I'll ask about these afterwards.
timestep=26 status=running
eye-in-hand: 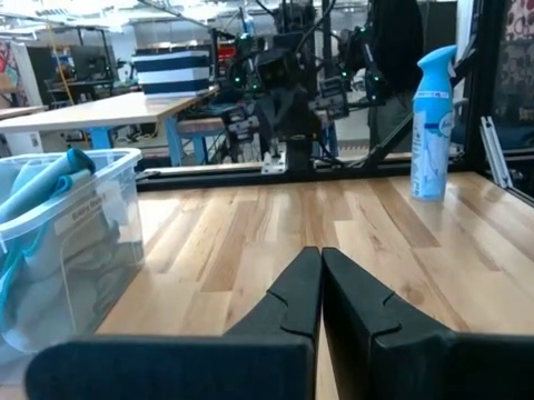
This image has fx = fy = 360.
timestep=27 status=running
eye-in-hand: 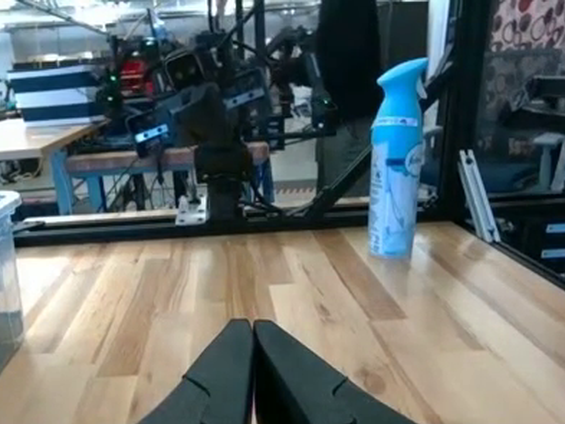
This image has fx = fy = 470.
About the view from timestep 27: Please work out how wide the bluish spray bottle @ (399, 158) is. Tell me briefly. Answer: 6.0 cm or so.
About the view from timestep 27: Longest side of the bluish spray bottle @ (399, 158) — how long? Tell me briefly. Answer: It comes to about 23.9 cm.
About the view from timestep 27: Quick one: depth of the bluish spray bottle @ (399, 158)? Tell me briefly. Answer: The depth is 56.7 cm.
